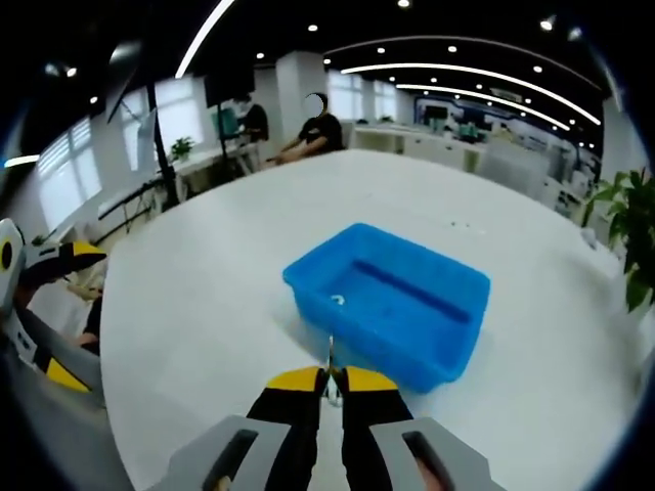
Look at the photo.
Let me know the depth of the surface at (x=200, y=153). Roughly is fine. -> I'd estimate 224 centimeters.
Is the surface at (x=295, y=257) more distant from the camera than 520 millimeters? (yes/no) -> no
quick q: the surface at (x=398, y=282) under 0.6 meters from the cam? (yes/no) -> yes
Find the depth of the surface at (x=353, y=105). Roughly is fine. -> I'd estimate 409 centimeters.
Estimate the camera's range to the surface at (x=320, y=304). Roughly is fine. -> Maybe 18 centimeters.
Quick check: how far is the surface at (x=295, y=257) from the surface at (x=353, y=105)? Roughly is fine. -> Estimated: 523 centimeters.
